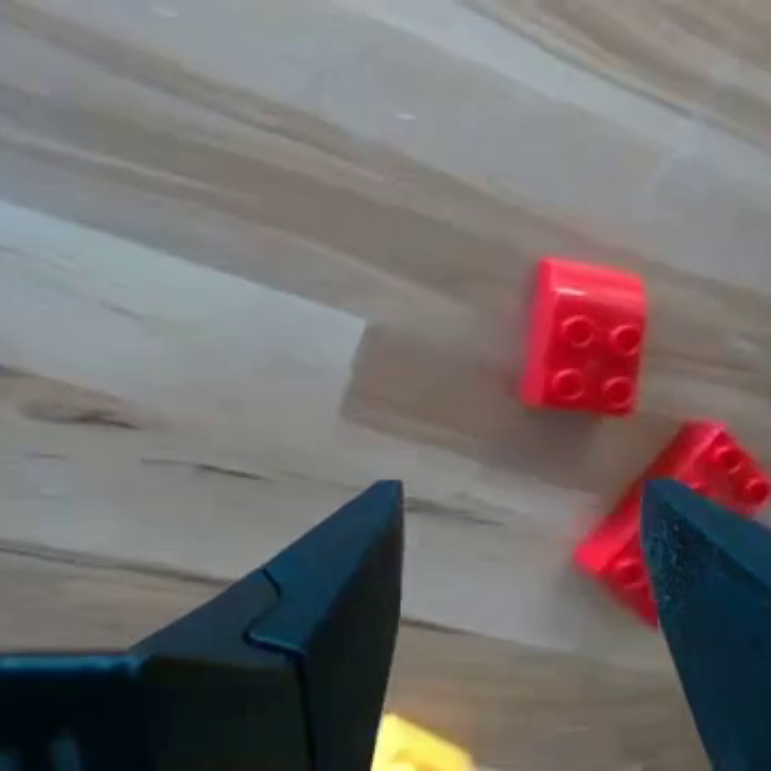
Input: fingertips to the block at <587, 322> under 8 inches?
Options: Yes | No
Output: Yes
